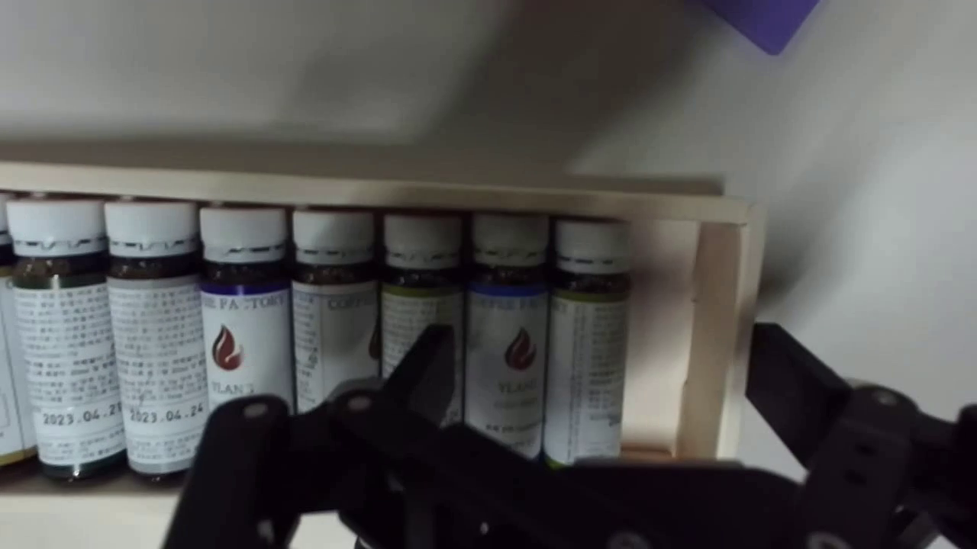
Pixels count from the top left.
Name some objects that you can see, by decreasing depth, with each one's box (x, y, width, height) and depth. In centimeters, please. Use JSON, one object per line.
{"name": "wooden box", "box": [0, 143, 765, 406], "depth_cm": 16.9}
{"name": "small bottle", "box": [0, 194, 37, 276], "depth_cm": 15.5}
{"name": "small bottle", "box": [543, 220, 87, 246], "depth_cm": 15.0}
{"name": "small bottle", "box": [465, 214, 84, 245], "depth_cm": 14.9}
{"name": "small bottle", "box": [381, 214, 83, 211], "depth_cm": 14.8}
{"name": "small bottle", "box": [292, 210, 88, 203], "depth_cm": 14.6}
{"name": "small bottle", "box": [200, 207, 94, 203], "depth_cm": 14.5}
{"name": "small bottle", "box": [105, 201, 103, 281], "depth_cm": 14.4}
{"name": "small bottle", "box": [8, 200, 117, 280], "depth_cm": 14.4}

